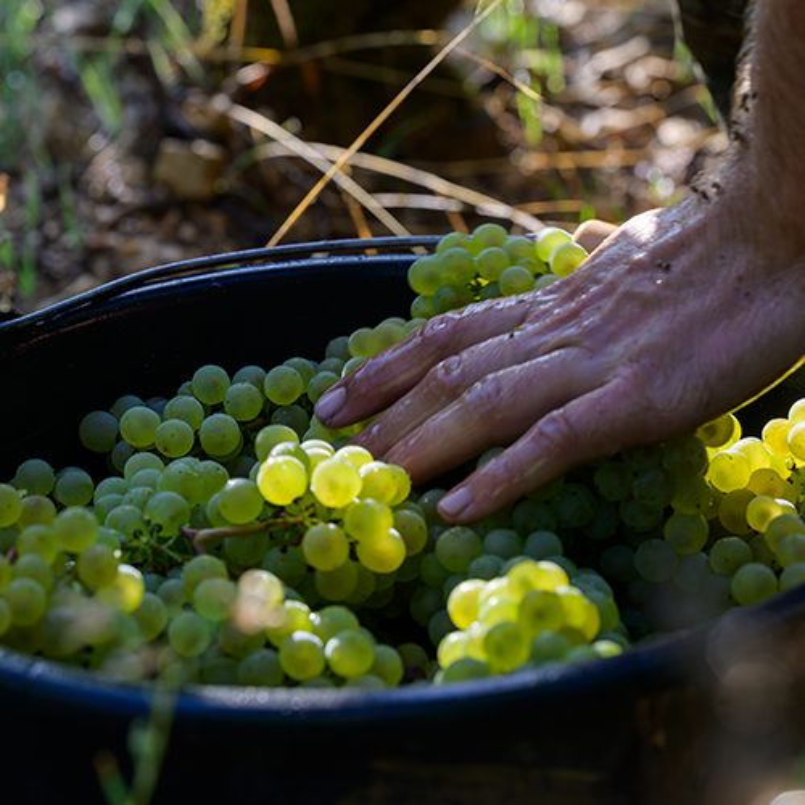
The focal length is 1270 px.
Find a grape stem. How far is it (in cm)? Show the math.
Pixel: (235, 530)
Edge pixels: (182, 535), (303, 519)
Size in the image = sqrt((303 - 182)**2 + (535 - 519)**2) = 122 px
Real size ~ 4.1 cm
Distance = focal length * real size / size in the image = 1270 * 4.1 / 122 = 42.7 cm
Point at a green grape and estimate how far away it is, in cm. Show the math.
Pixel: (326, 546)
Edge pixels: (305, 532), (343, 562)
Size in the image = sqrt((343 - 305)**2 + (562 - 532)**2) = 48 px
Real size ~ 1.6 cm
Distance = focal length * real size / size in the image = 1270 * 1.6 / 48 = 42.3 cm
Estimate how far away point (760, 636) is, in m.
0.336
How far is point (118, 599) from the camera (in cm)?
38.4
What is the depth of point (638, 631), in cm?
45.2
